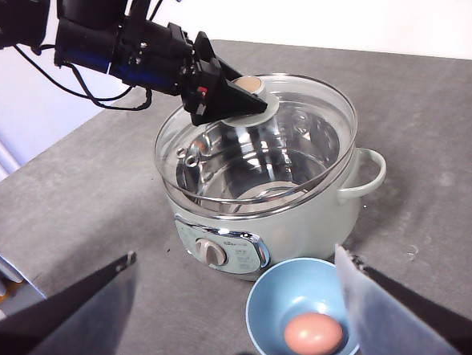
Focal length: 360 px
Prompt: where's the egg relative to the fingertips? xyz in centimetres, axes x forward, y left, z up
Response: (22.5, -7.3, -11.5)

